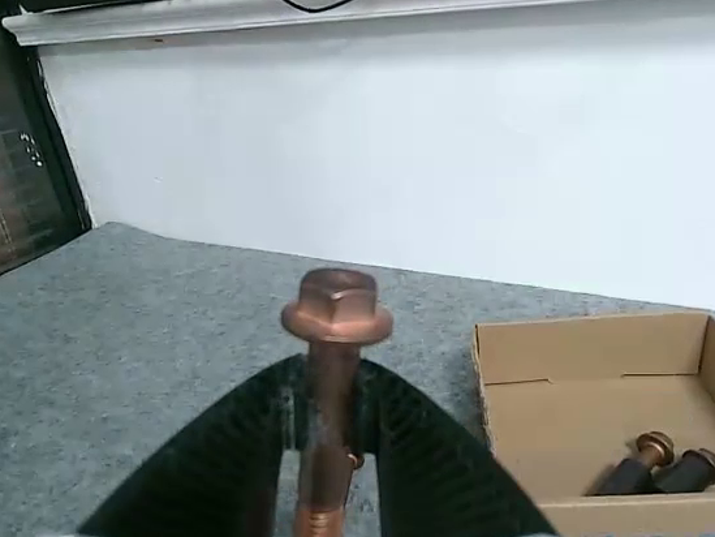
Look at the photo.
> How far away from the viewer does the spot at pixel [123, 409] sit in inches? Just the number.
16.9
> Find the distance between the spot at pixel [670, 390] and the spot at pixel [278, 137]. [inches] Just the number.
15.9
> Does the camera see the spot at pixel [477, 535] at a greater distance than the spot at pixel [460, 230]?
No.
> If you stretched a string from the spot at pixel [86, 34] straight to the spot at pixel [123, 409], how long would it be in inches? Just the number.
15.2
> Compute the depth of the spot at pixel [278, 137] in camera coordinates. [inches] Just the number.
23.0
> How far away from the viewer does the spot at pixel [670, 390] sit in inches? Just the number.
15.0
